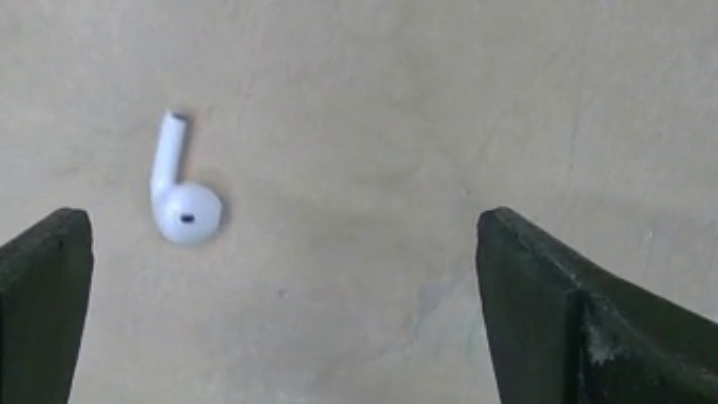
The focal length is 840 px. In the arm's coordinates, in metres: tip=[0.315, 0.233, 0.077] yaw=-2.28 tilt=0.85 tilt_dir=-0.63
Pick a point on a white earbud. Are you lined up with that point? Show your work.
White earbud: pixel (187, 211)
Going straight down, the gripper lands at: (308, 189)
Offset right in the image ≈ -0.029 m
Offset up in the image ≈ -0.005 m
Image right, in the arm's axes = (cos(yaw), sin(yaw)) = (cos(-2.28), sin(-2.28)) = (-0.651, -0.759)
Image up, in the arm's axes = (-sin(yaw), cos(yaw)) = (0.759, -0.651)
Move = offset right · image right + offset up · image up = -0.029 · (-0.651, -0.759) + (-0.005) · (0.759, -0.651) = (0.015, 0.025) m
New position = tip + move = (0.315, 0.233) + (0.015, 0.025) = (0.330, 0.258) m
Distance to move = √(0.015² + 0.025²) = 0.029 m
Lined up (within 0.02 m)? 0.029 ≥ 0.02, so no
